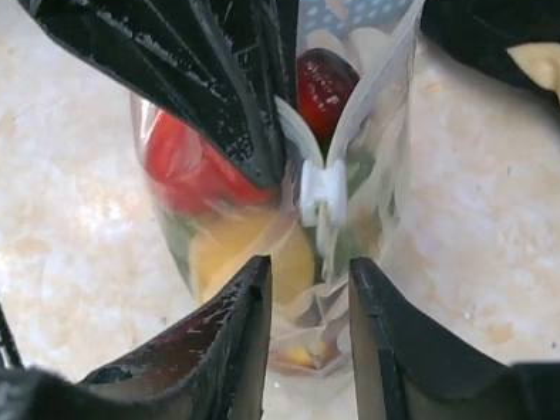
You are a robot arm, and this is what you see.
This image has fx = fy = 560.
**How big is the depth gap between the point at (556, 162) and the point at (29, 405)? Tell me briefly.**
Around 38.1 centimeters deeper.

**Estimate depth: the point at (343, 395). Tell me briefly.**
35.4 centimeters or so.

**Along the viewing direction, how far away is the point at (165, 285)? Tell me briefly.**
Roughly 37.8 centimeters.

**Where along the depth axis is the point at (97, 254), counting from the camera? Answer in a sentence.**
That's 38.5 centimeters.

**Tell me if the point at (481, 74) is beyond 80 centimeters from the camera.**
No

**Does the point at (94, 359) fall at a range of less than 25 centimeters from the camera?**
No

